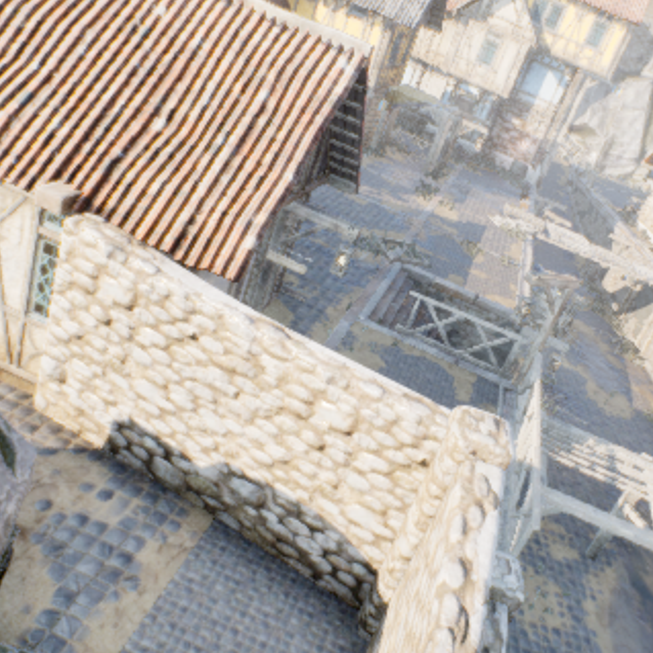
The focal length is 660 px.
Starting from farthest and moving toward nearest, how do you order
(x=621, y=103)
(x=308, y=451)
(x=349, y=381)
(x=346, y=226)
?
(x=621, y=103)
(x=346, y=226)
(x=308, y=451)
(x=349, y=381)

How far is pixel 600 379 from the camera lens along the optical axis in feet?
81.7

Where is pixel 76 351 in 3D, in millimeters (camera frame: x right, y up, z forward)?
(-3262, -307, 9382)

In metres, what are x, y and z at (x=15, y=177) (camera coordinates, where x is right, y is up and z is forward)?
(-3.99, 1.98, 9.21)

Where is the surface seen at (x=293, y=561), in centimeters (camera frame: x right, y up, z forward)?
(-37, -307, 885)

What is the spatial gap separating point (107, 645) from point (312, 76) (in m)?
7.81

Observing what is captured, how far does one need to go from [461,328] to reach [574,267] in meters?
20.5

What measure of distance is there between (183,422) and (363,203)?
15.9 metres

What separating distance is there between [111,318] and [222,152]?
271cm

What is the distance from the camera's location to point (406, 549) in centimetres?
754

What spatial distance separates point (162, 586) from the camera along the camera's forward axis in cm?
819

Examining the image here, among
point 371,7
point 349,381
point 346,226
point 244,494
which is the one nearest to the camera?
point 349,381

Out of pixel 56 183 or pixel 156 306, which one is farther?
pixel 56 183

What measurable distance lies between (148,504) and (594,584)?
1109 cm

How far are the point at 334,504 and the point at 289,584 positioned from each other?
51.6 inches

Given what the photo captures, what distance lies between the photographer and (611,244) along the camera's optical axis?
35657 millimetres

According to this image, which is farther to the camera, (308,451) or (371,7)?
(371,7)

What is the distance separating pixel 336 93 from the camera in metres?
9.74

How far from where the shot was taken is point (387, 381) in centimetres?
767

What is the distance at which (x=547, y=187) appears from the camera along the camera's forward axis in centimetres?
4584

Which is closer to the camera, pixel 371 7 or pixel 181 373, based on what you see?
pixel 181 373

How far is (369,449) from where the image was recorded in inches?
304

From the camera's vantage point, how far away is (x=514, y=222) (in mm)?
27684
